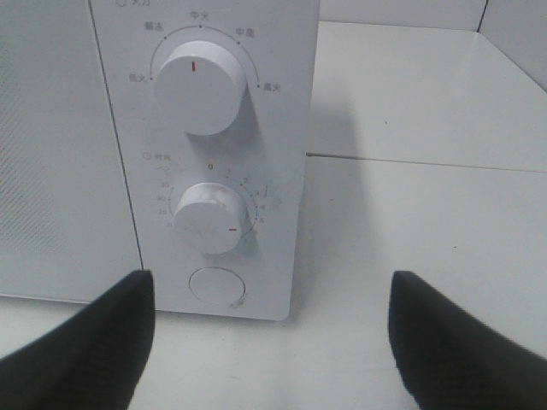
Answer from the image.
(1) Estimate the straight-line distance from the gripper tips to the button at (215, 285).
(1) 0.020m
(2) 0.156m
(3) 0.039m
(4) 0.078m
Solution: 2
